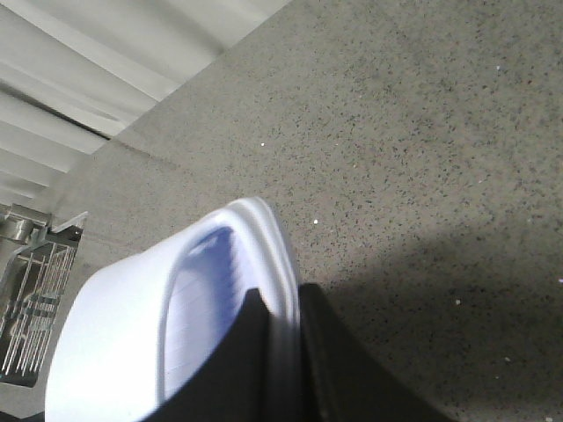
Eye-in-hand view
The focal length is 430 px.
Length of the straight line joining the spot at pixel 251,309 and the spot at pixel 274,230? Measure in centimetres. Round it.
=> 3 centimetres
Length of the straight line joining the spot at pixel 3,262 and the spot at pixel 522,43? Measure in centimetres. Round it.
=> 145 centimetres
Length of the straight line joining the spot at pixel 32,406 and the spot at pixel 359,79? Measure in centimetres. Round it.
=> 77 centimetres
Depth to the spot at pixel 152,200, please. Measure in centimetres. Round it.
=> 69 centimetres
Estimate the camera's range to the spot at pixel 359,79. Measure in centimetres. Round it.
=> 43 centimetres
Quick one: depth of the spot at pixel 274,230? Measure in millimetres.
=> 123 millimetres
